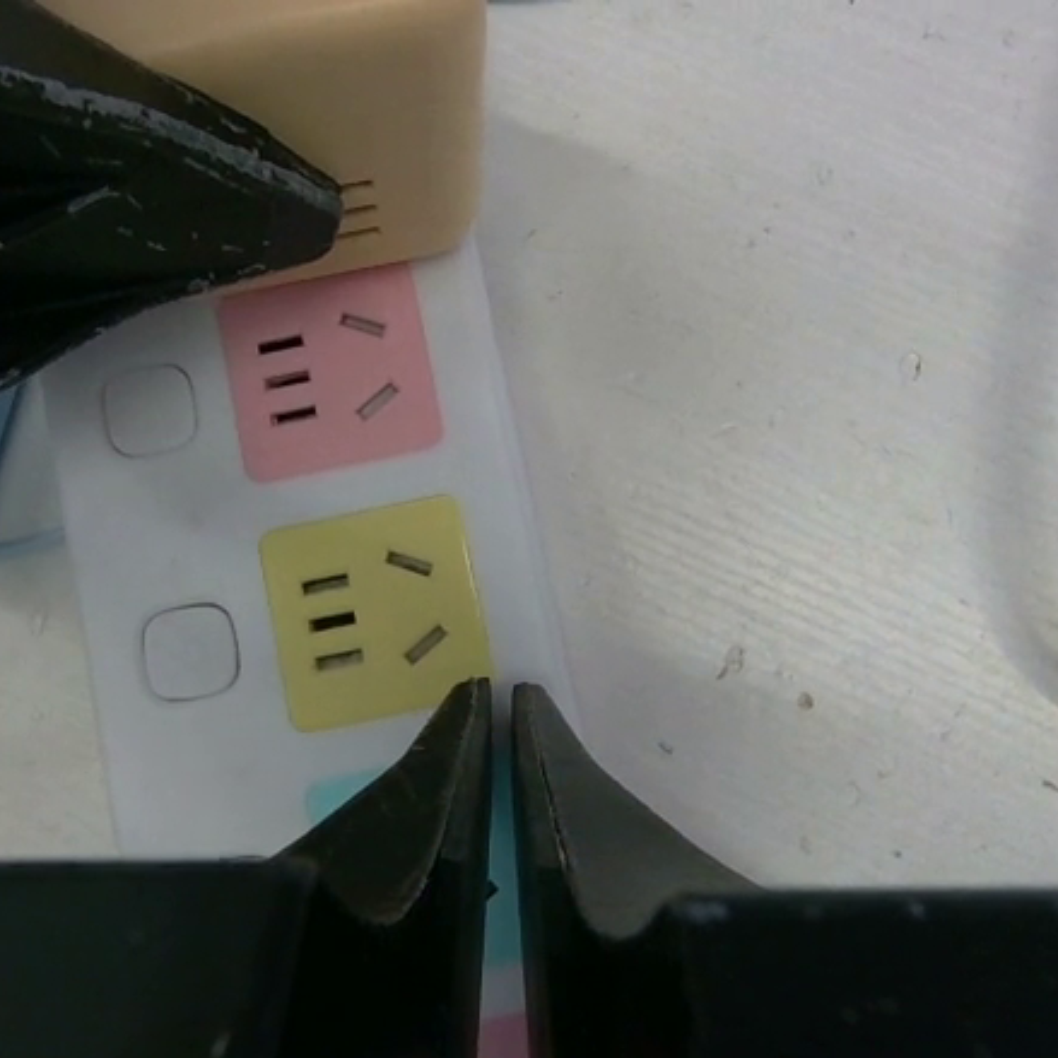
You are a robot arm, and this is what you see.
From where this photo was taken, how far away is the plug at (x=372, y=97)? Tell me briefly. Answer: The plug at (x=372, y=97) sits about 11.4 cm away.
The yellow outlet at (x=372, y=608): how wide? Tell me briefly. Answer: Looks like 3.3 cm.
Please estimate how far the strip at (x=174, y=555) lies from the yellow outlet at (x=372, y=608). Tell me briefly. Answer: Roughly 3.5 cm in a straight line.
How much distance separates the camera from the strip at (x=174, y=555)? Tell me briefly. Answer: I'd say 15.7 cm.
